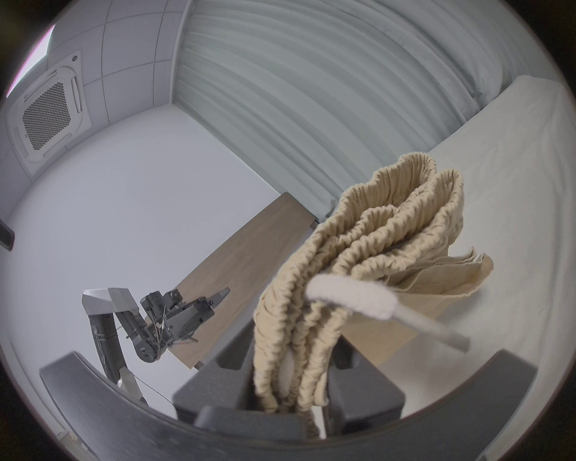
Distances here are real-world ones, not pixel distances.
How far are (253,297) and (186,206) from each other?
0.841 meters

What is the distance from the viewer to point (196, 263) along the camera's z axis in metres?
0.937

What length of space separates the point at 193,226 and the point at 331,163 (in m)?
1.133

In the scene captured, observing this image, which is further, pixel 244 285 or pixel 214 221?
pixel 214 221

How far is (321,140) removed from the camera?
3.358 feet

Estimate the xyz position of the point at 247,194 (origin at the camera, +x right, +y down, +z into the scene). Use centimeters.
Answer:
(-36.2, -33.0, 136.3)

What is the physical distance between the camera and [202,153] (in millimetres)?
1324

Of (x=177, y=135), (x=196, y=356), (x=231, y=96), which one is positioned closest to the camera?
(x=196, y=356)

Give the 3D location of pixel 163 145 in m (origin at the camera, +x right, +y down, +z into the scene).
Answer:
(-1.219, -0.840, 1.153)

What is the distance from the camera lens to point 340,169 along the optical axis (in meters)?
1.103

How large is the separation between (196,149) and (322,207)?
4.458 feet

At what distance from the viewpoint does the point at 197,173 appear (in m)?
1.226

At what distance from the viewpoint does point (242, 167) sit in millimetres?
1473

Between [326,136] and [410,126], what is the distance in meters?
0.542

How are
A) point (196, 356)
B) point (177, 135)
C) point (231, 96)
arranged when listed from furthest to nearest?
point (177, 135) → point (231, 96) → point (196, 356)

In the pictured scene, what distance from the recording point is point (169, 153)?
115.3 centimetres

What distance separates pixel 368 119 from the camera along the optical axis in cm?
75.5

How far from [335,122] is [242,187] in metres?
0.940

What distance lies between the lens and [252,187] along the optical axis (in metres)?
1.419

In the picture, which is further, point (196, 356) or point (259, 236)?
point (259, 236)

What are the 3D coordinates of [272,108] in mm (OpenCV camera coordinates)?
(-119, -960, 1026)

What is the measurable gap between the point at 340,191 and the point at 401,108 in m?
0.741

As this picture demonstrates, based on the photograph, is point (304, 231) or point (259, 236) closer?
point (259, 236)
